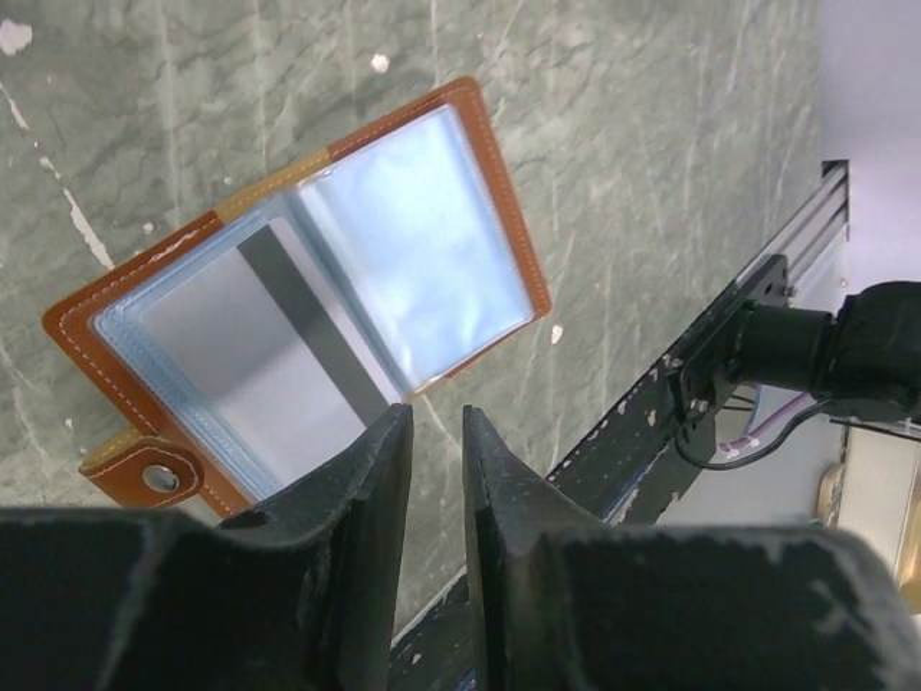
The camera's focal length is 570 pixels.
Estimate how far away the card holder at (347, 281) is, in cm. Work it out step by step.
True size: about 15.2 cm
Edge pixels: (128, 418), (511, 192)
Apparent size = sqrt((511 - 128)^2 + (418 - 192)^2) = 445 px
Distance = focal length * true size / apparent size = 570 * 15.2 / 445 = 19.5 cm
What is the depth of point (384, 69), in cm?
21.2
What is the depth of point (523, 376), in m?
0.29
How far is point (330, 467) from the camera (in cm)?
9.9
